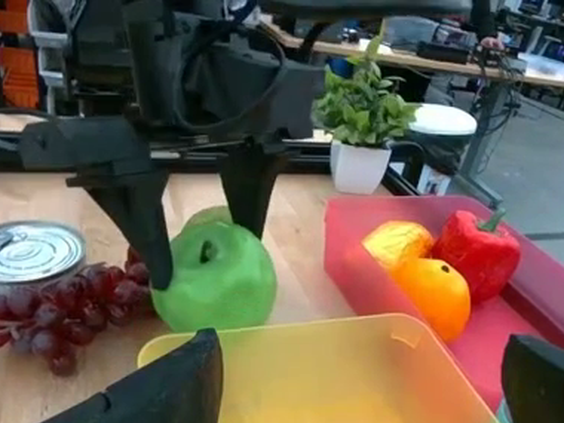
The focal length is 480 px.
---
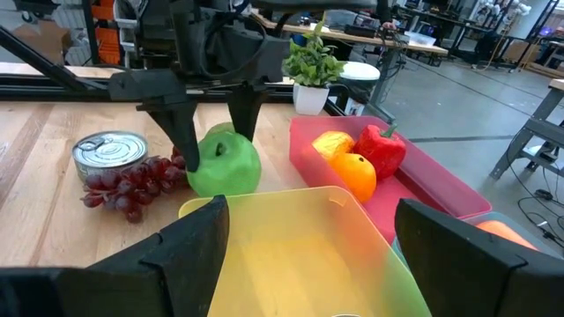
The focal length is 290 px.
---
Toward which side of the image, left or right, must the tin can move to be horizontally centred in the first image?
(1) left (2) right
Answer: (2) right
